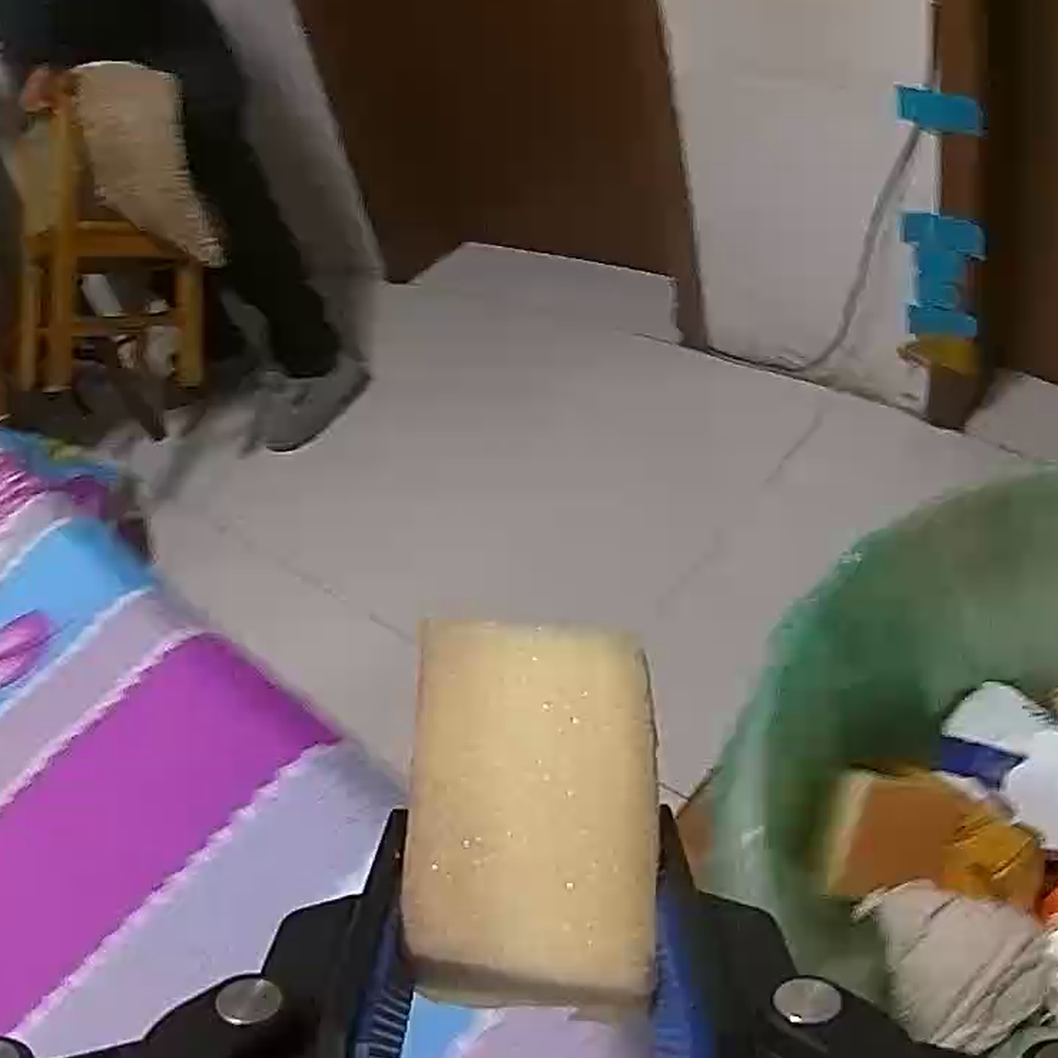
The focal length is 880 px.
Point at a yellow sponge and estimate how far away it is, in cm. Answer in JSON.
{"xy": [533, 769], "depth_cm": 10.3}
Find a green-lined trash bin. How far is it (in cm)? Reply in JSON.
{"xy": [1027, 581], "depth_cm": 26.3}
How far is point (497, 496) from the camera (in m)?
1.350
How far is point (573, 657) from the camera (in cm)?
11.1
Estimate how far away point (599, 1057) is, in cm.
16.4
